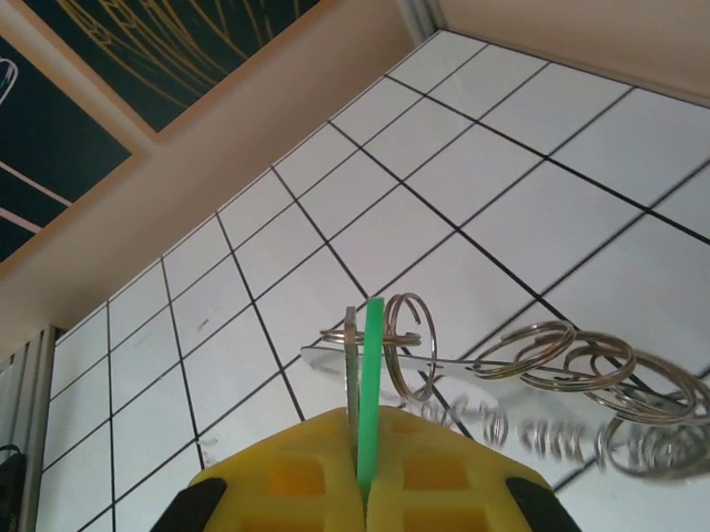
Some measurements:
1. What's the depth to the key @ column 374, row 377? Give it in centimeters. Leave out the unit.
6.5
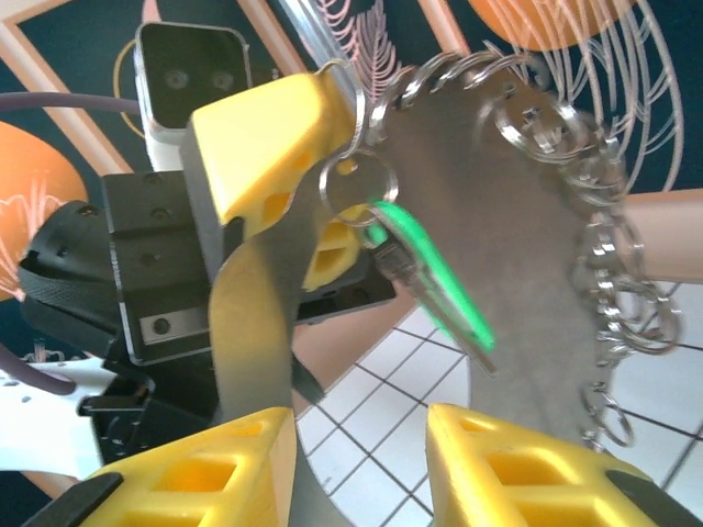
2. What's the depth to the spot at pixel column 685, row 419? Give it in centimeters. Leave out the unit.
39.0
